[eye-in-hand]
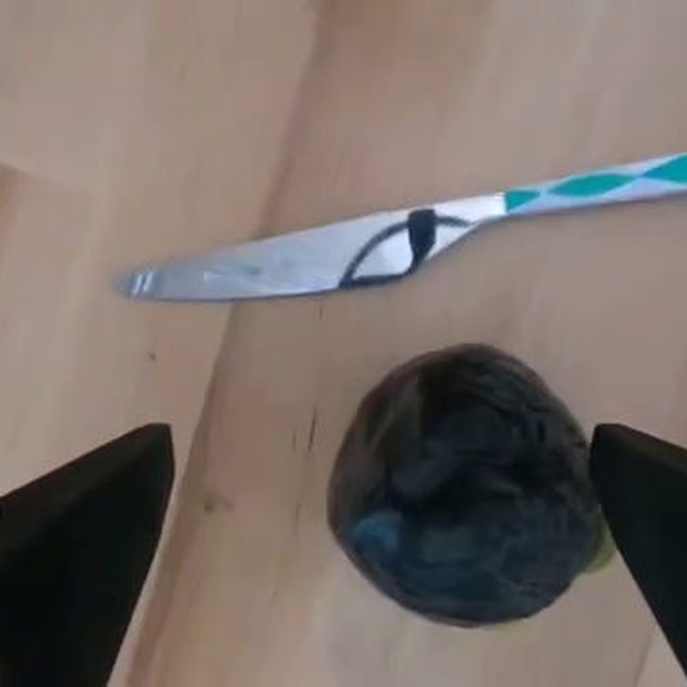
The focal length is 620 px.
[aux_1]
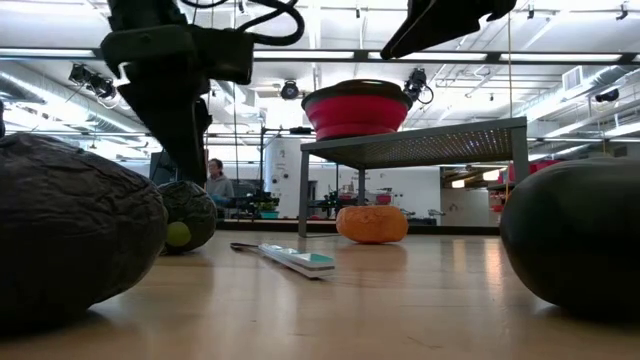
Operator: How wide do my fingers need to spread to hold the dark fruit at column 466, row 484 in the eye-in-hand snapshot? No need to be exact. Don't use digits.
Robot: six centimetres
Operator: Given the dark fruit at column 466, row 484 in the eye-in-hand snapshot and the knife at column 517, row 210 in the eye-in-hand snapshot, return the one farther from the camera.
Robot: the knife
